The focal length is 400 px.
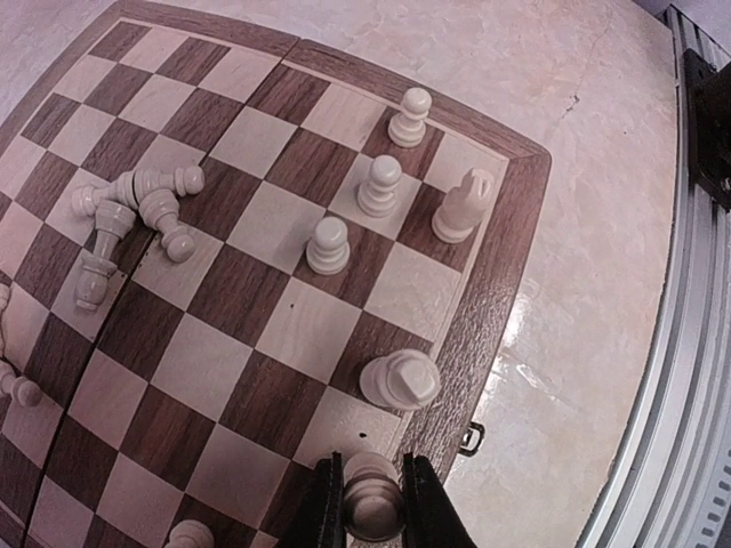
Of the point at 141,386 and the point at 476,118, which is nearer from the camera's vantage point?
the point at 141,386

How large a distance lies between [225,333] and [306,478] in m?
0.060

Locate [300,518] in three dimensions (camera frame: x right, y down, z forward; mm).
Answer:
(-13, 47, 67)

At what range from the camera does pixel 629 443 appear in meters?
0.171

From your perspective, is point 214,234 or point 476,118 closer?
point 214,234

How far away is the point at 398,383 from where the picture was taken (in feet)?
0.308

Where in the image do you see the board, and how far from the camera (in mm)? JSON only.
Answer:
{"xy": [507, 264], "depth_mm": 163}

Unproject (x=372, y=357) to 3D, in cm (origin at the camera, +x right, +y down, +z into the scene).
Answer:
(0.2, 3.0, 14.6)

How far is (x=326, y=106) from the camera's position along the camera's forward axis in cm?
17.3

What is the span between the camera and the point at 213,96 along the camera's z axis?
6.64 inches

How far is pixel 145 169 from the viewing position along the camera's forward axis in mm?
139

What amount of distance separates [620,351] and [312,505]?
0.186m

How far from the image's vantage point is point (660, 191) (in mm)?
222

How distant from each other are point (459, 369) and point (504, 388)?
4.0 centimetres

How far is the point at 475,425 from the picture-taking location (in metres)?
0.149

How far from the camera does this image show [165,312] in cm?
14.0

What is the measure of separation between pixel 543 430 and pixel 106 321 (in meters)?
0.196

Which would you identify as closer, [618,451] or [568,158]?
[618,451]
